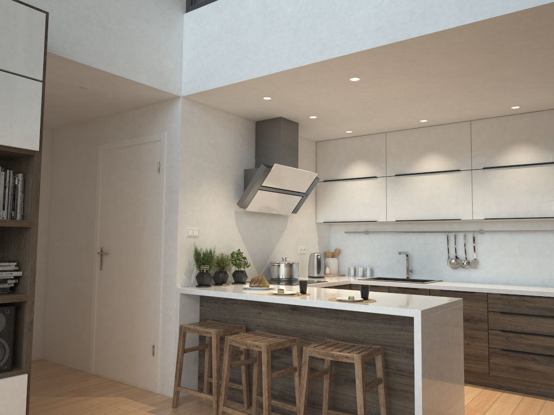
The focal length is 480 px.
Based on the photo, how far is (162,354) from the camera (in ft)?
12.6

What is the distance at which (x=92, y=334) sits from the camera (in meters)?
4.42

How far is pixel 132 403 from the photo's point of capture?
359 centimetres

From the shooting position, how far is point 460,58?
306 cm

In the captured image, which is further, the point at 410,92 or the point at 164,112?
the point at 164,112

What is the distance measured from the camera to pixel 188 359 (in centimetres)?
383

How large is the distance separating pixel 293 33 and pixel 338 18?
0.35 metres

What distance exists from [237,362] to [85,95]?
246cm

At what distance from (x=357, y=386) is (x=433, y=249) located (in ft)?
8.93

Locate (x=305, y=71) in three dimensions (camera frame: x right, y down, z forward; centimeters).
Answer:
(20, -94, 333)

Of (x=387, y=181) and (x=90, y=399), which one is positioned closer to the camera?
(x=90, y=399)

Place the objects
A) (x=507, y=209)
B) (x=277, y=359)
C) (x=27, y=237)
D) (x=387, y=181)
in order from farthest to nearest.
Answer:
(x=387, y=181)
(x=507, y=209)
(x=277, y=359)
(x=27, y=237)

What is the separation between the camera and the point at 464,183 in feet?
15.0

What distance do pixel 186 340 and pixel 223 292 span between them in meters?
0.63

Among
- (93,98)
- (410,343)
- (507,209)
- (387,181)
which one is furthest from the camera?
(387,181)

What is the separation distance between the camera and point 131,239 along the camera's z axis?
4189mm

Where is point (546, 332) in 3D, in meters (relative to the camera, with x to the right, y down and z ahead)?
(2.16, 1.00, 3.84)

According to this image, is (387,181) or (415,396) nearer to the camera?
(415,396)

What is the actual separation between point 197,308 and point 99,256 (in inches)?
46.8

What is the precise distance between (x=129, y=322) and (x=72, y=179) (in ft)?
5.41

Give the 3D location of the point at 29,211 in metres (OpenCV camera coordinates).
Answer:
(-1.35, 0.02, 2.61)

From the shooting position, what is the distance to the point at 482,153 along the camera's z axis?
4.48 m

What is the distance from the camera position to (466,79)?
345 centimetres
